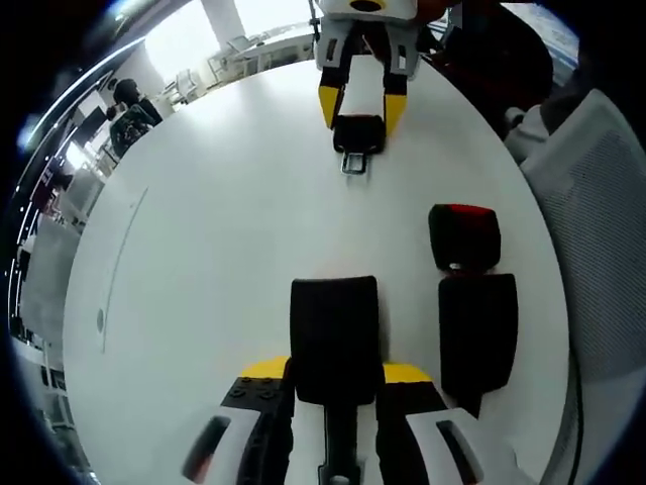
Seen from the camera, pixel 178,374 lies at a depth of 13.3 cm.
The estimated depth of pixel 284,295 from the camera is 15.0 cm.
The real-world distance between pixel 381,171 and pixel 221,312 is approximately 18.4 cm.
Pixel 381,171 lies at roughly 18.2 cm from the camera.
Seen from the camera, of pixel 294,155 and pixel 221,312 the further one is pixel 294,155.
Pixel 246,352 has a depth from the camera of 13.7 cm.
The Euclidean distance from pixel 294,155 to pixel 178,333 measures 21.2 cm.
